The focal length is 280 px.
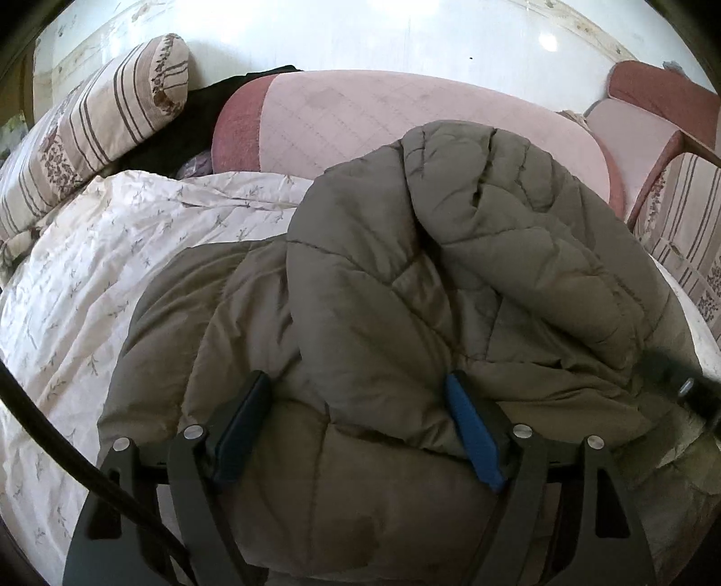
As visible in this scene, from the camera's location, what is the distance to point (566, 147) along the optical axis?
328 mm

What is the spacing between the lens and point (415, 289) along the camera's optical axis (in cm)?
11.8

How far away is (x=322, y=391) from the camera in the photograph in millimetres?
98

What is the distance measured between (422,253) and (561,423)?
0.347ft

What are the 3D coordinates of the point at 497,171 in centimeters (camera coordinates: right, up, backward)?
(7.8, 7.2, -12.9)

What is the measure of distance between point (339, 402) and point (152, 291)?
0.12 m

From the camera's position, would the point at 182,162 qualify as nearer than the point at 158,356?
No

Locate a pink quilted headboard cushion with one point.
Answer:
[361,117]

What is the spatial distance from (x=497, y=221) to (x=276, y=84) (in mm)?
409

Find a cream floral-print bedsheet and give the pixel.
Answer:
(113, 253)

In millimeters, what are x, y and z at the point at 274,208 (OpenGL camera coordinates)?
(-111, 122, -340)

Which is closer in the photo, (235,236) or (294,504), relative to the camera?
(294,504)

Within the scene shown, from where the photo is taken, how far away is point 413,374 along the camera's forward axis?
0.10 m

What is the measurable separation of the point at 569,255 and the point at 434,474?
110 millimetres

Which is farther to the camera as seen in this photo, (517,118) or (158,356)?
(517,118)

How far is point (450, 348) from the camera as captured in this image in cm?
11.6

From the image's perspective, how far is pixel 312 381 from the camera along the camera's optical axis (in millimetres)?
102

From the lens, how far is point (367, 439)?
95 mm

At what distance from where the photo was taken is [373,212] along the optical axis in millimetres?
131
